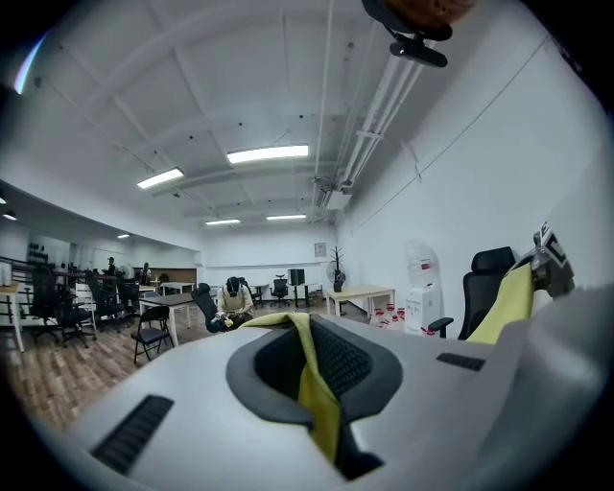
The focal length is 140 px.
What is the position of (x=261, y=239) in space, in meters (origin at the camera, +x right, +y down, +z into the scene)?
(-1.802, -0.235, 5.310)

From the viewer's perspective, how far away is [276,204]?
4.516 metres

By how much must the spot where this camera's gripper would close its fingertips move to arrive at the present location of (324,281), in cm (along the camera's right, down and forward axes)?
(59.6, 132.2, 525.3)

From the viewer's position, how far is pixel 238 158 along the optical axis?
1.819m

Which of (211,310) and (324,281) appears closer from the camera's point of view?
(211,310)

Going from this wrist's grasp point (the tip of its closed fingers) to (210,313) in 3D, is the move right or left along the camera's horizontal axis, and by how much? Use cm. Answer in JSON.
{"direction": "left", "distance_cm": 151.9}

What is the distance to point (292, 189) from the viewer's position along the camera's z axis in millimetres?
3909

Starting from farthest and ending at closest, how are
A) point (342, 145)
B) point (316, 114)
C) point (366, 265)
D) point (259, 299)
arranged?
point (259, 299) > point (366, 265) > point (342, 145) > point (316, 114)

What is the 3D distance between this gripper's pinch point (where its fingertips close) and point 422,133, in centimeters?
213.6

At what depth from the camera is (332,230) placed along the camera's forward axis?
18.498 feet

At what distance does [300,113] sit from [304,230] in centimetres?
402.0

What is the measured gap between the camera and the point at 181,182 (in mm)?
2778

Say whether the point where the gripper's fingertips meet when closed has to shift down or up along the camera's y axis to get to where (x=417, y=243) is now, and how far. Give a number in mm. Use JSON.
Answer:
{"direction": "up", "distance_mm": 80}

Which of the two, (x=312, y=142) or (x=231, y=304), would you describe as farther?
(x=312, y=142)

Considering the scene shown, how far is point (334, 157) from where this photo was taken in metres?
2.903

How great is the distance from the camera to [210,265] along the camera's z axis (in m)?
4.996

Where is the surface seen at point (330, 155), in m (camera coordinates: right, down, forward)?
(0.476, -1.979, 2.855)

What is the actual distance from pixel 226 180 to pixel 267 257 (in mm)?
3059

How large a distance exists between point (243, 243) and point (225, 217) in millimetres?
1158

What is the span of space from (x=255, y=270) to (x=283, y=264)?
3.640ft

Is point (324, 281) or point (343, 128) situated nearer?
point (343, 128)

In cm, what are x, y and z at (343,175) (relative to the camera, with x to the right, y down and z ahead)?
(63.9, -127.2, 244.0)

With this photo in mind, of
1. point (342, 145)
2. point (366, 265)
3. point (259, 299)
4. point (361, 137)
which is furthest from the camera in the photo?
point (259, 299)

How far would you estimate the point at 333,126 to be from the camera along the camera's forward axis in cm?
214.5

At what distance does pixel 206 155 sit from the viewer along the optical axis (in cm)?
238.7

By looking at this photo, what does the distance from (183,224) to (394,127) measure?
644.2 centimetres

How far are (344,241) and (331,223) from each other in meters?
1.218
